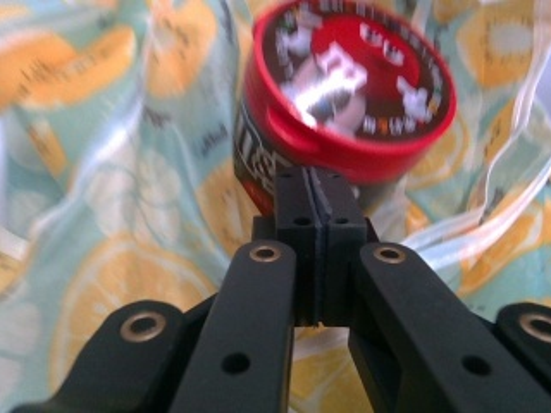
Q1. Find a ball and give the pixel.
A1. no ball in view

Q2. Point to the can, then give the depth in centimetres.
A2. (346, 95), 10 centimeters

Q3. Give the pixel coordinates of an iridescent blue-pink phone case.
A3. no iridescent blue-pink phone case in this image

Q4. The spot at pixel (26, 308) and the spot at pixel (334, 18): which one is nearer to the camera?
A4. spot at pixel (26, 308)

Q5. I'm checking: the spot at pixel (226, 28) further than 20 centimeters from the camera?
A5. no

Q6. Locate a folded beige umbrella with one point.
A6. no folded beige umbrella in view

